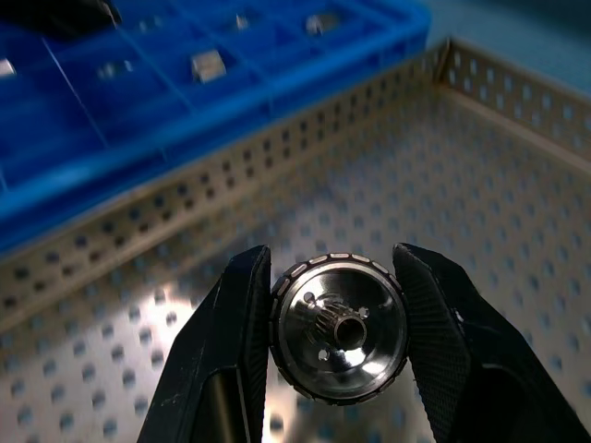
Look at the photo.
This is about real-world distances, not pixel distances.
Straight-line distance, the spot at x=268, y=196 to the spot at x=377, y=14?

Around 0.177 m, point to point.

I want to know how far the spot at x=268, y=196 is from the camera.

The spot at x=268, y=196 sits about 0.237 m away.

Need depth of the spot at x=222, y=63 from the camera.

0.274 m, roughly.

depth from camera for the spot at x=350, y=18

0.304 m, roughly.

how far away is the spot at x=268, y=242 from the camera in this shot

Close to 0.217 m.

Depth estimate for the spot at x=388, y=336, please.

Close to 0.084 m.

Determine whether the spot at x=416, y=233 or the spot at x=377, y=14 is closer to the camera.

The spot at x=416, y=233, I think.

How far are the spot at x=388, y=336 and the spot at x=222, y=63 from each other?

Roughly 0.251 m in a straight line.

